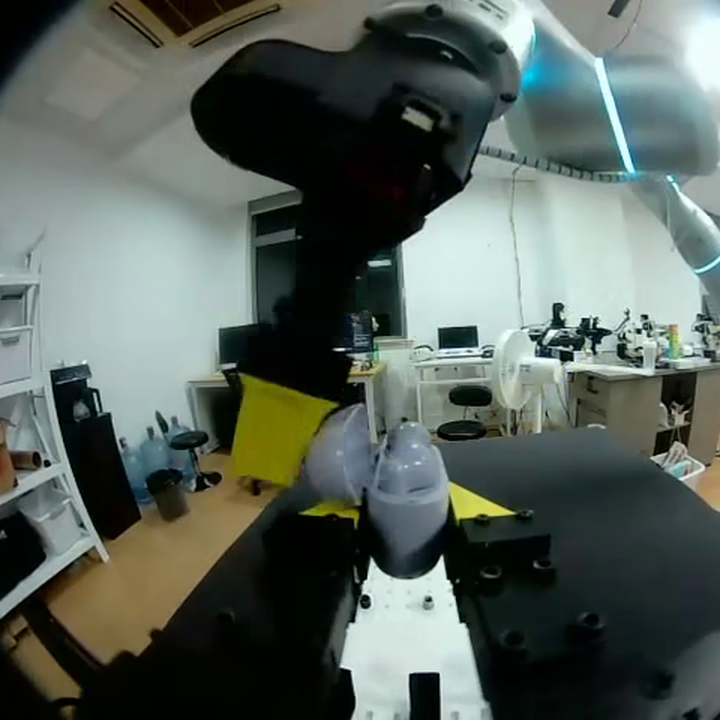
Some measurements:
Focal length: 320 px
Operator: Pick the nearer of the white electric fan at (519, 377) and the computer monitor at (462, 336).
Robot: The white electric fan
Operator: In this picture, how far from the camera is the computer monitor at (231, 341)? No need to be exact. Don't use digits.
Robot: One hundred one inches
